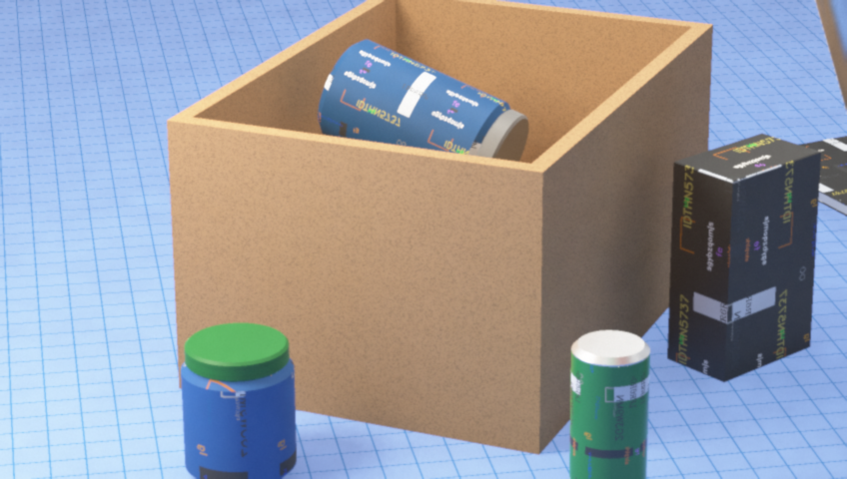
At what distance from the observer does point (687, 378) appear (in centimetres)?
191.9

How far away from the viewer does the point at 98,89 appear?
2.623 m

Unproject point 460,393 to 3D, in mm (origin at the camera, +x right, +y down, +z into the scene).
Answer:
(28, 114, 1805)

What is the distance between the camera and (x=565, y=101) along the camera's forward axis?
83.49 inches

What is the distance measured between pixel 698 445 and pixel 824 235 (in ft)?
1.500

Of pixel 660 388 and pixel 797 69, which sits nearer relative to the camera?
pixel 660 388

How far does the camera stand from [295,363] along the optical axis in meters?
1.855

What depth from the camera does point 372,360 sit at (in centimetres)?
182.6

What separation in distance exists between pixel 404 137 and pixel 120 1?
3.577 feet

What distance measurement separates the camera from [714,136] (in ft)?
8.091

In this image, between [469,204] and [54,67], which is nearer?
[469,204]

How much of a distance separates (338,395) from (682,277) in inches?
11.39

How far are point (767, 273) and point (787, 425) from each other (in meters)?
0.133

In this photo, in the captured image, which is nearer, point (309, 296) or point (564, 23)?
point (309, 296)

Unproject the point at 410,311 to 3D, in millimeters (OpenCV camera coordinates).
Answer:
(-10, 53, 1798)

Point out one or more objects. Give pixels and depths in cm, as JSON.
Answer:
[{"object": "jar", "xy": [239, 403], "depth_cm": 171.4}]

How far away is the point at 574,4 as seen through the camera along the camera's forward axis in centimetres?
292.2

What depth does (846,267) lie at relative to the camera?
2133mm
